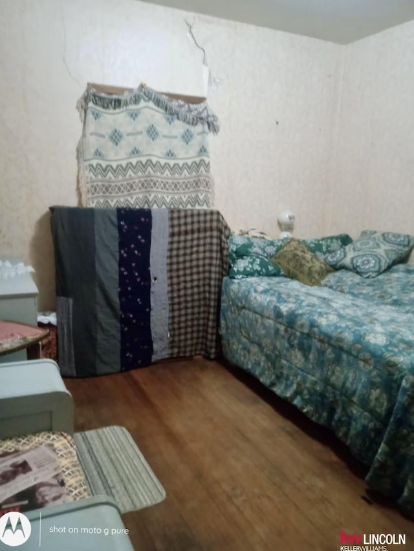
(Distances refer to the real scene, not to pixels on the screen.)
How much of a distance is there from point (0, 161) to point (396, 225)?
113 inches

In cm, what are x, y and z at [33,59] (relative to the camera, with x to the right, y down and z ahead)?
(-109, -136, 260)

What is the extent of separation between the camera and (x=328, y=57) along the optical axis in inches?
138

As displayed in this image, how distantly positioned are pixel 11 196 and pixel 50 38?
1.02 m

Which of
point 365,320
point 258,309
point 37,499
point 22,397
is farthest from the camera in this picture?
point 258,309

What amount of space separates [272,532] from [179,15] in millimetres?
3136

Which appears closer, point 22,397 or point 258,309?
point 22,397

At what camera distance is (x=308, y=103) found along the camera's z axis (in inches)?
139

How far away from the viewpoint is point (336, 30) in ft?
10.5

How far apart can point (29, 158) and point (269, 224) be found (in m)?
1.94

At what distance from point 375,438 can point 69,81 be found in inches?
107

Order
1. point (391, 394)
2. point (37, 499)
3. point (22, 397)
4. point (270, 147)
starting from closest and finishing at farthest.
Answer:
point (37, 499) → point (22, 397) → point (391, 394) → point (270, 147)

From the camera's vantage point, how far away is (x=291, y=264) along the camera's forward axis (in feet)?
10.1

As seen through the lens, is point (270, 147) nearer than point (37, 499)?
No

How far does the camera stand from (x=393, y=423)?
1636 millimetres

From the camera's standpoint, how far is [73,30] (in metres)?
2.65

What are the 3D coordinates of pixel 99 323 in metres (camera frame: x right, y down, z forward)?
(-0.71, 0.32, 2.73)

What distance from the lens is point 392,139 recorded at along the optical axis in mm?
3189

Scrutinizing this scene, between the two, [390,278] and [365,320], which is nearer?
[365,320]

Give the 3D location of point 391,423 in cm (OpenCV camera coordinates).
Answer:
(73, 59, 165)

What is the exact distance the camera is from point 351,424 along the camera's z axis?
6.19 ft

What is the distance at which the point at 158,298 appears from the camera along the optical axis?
2893mm

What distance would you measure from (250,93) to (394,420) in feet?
8.61
